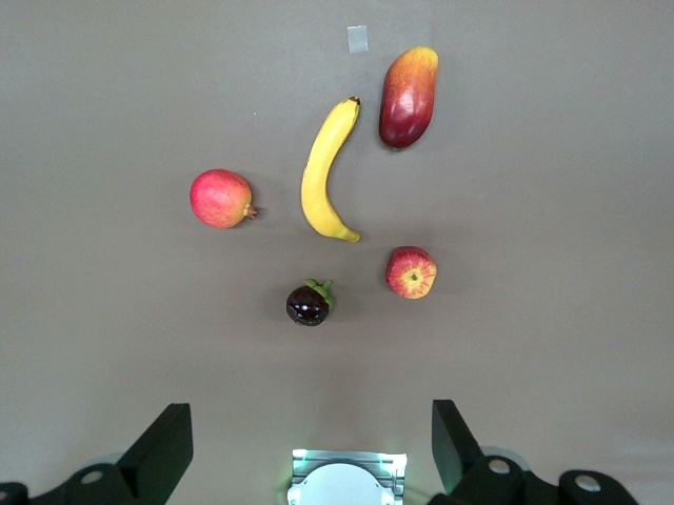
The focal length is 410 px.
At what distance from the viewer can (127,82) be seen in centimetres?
53.2

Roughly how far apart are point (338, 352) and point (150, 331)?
11.82 inches

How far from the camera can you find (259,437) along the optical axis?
2.288 ft

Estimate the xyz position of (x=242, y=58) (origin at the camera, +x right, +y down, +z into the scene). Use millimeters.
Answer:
(-125, -254, 519)

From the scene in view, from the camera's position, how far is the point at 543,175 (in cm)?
55.1

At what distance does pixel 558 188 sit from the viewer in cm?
55.6

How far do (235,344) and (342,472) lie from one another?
11.26 inches

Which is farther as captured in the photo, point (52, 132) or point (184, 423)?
point (52, 132)

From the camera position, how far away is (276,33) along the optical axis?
0.509m

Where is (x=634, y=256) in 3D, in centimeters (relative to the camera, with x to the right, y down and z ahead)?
(42.2, -0.1, 58.1)

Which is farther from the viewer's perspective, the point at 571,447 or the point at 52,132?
the point at 571,447

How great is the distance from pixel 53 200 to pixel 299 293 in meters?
0.381

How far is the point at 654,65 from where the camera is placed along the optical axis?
1.664ft

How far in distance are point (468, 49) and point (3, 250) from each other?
720mm

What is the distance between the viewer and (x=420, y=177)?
21.94 inches

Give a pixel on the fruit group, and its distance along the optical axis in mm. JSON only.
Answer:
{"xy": [308, 306], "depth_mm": 565}

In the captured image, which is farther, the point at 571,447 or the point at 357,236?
the point at 571,447

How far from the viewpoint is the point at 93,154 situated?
22.11 inches
